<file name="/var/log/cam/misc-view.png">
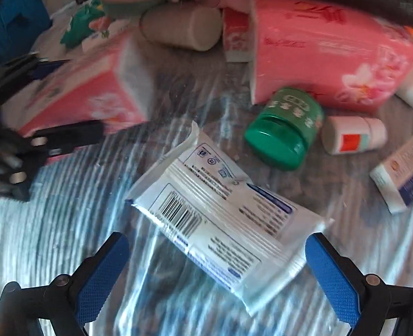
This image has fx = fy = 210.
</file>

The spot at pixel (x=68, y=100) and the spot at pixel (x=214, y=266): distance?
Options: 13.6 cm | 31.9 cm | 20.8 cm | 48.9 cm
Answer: 13.6 cm
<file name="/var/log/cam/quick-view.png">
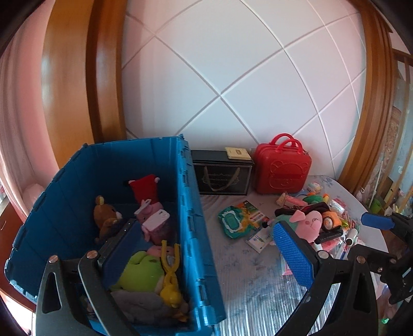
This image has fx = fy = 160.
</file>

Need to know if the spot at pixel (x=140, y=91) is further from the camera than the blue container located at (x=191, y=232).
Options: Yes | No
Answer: Yes
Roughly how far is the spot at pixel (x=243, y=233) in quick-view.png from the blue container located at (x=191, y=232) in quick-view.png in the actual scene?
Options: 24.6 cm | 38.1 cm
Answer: 38.1 cm
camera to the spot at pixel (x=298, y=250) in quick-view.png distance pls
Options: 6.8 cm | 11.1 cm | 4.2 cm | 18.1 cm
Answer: 6.8 cm
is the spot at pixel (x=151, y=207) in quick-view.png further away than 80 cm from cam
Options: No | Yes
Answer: No
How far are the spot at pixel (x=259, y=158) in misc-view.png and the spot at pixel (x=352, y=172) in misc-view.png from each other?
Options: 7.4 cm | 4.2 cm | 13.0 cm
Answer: 7.4 cm
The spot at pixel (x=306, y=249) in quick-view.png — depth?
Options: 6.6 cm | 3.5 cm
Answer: 6.6 cm
